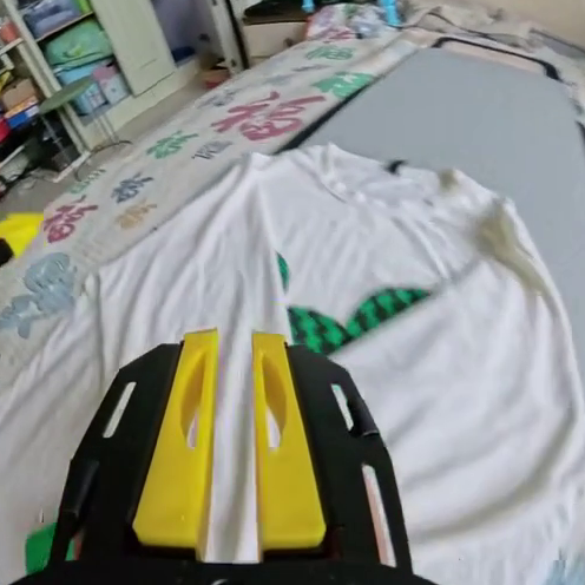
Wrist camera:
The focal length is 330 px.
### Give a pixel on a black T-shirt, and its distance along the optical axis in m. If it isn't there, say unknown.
unknown

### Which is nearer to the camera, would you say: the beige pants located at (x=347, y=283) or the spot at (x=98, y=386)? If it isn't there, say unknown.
unknown

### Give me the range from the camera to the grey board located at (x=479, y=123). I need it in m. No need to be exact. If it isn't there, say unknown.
0.62 meters

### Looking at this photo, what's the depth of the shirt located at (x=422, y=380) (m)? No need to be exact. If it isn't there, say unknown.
0.30 meters

